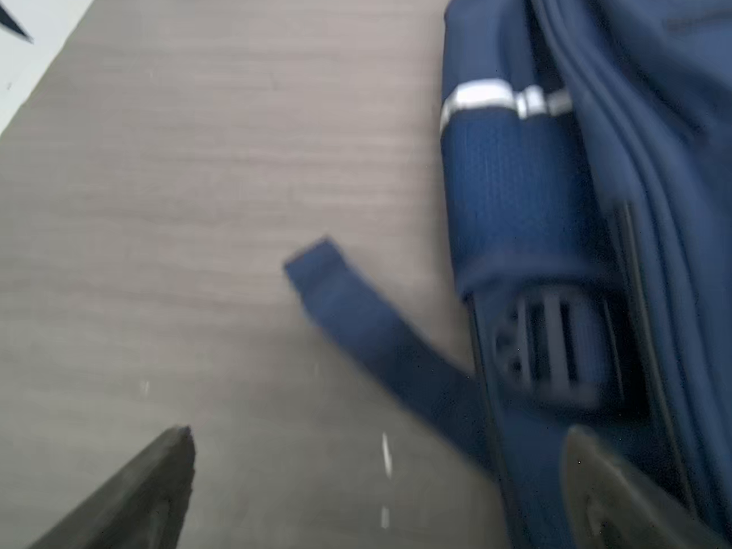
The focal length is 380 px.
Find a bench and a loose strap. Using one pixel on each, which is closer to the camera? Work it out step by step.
Bench: pixel (167, 145), depth ≈ 22.4 cm
Loose strap: pixel (362, 315), depth ≈ 16.2 cm
Depths: 16.2 < 22.4
Answer: loose strap
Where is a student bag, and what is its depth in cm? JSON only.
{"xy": [698, 175], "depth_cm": 11.8}
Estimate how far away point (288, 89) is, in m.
0.24
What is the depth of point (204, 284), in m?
0.18
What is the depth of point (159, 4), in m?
0.31
